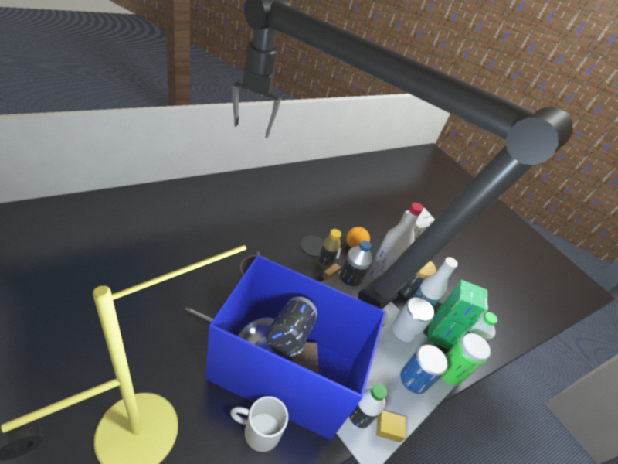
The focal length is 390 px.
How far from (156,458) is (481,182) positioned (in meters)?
0.75

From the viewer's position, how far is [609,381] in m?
1.61

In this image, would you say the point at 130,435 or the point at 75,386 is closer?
the point at 130,435

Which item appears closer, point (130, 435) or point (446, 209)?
point (446, 209)

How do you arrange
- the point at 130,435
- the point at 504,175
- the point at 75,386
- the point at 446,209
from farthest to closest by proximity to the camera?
1. the point at 75,386
2. the point at 130,435
3. the point at 446,209
4. the point at 504,175

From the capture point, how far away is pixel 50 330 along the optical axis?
86.3cm

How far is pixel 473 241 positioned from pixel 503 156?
911mm

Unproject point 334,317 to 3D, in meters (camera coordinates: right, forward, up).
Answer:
(0.059, 0.884, -0.194)

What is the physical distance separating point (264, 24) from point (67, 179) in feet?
2.47

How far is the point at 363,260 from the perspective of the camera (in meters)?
1.05

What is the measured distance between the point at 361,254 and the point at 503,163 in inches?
20.65

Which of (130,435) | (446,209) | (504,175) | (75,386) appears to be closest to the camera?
(504,175)

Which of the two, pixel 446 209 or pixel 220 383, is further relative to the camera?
pixel 220 383

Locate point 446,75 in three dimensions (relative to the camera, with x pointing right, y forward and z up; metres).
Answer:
(0.211, 0.597, 0.240)

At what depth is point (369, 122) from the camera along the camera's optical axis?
1576 millimetres

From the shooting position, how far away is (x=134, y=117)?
1.09 m

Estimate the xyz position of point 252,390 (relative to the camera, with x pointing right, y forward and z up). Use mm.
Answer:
(-116, 808, -328)

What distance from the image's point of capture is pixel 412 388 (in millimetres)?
925

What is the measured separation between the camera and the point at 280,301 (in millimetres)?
920

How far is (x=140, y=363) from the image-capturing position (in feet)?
2.80

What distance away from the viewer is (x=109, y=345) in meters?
0.51

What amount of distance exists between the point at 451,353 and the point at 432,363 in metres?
0.09

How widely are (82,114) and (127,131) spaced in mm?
120
